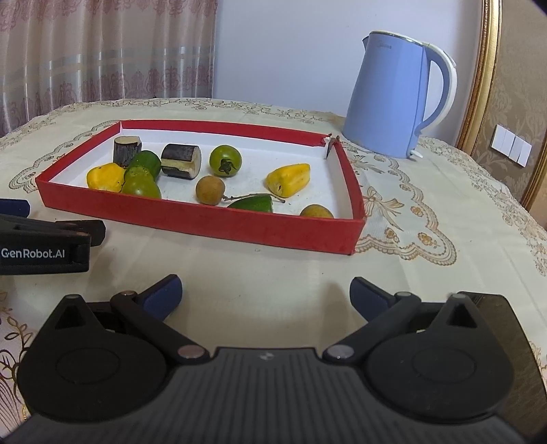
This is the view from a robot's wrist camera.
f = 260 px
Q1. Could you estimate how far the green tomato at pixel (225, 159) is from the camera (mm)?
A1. I'd say 250 mm.

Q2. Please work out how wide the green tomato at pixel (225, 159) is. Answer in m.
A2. Maybe 0.034 m.

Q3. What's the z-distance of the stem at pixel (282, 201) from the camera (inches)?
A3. That's 9.6 in.

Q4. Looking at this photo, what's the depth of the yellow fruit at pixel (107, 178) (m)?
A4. Looks like 0.210 m.

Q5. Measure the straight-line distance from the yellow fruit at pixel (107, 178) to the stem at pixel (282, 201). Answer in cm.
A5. 17.3 cm or so.

